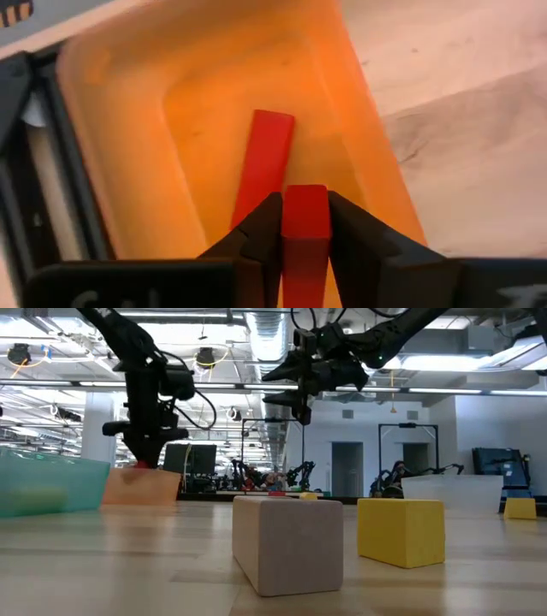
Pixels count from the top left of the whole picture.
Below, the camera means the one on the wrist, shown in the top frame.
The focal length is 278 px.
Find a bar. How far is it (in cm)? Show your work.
Location: (264, 163)
Endpoints: (243, 168), (283, 176)
Apparent size = √((283 − 243)² + (176 − 168)²) = 41 px
True size ≈ 2.6 cm
Depth = focal length × true size / apparent size = 278 × 2.6 / 41 = 17.6 cm
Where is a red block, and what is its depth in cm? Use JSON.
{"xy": [305, 213], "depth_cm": 8.7}
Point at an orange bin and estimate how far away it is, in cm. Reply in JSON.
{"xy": [128, 128], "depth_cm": 18.3}
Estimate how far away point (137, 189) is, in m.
0.182
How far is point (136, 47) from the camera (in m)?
0.176
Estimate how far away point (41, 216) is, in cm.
19.6
